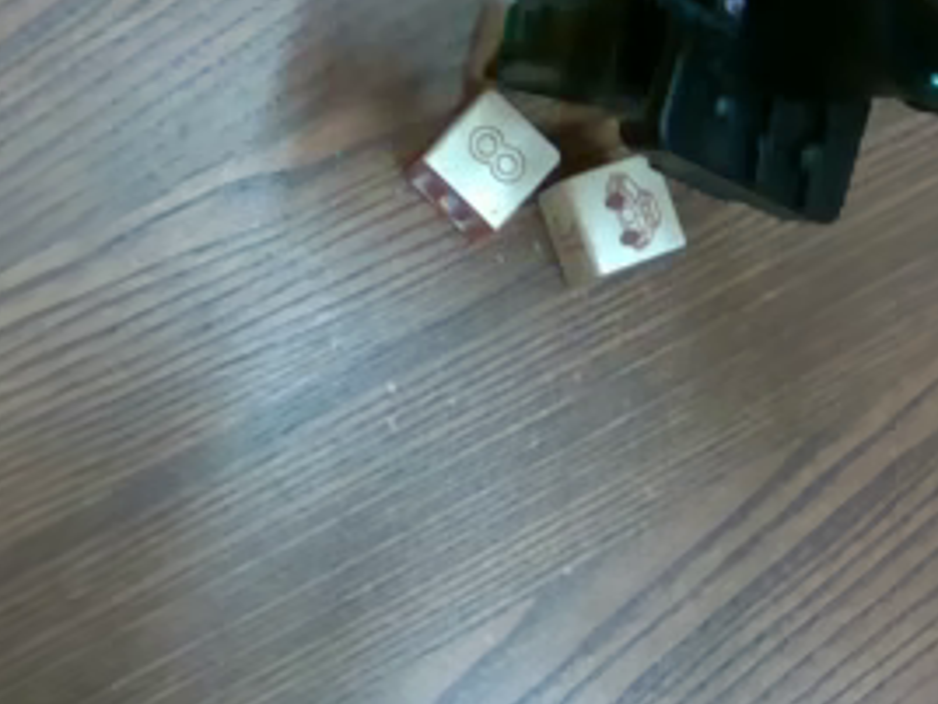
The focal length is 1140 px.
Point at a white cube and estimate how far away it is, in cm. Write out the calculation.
Pixel: (610, 215)
Edges: (555, 238), (668, 201)
Size in pixels = sqrt((668 - 555)^2 + (238 - 201)^2) = 119 px
Actual size: about 3.5 cm
Distance from the camera = focal length * actual size / size in pixels = 1140 * 3.5 / 119 = 33.5 cm
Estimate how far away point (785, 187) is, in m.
0.26
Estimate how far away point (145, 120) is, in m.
0.35
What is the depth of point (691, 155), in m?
0.24
